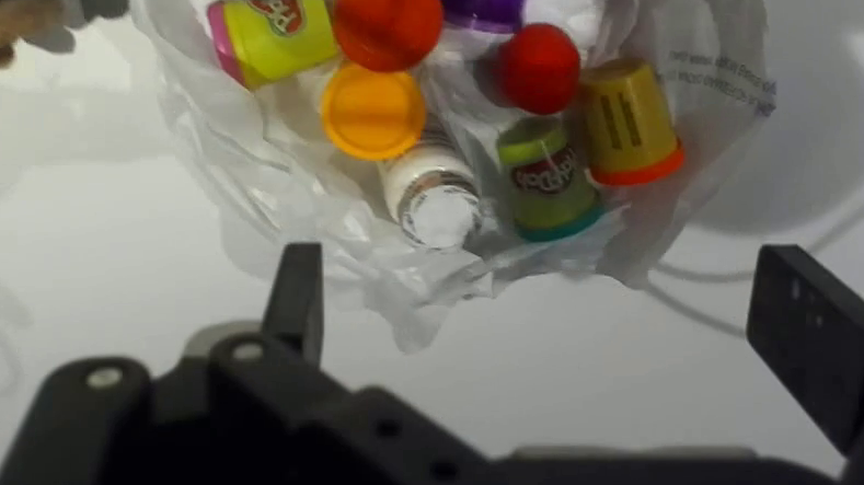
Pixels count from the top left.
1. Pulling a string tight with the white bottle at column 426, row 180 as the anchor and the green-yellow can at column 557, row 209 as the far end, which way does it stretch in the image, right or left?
Right.
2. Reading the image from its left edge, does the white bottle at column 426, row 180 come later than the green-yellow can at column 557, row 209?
No.
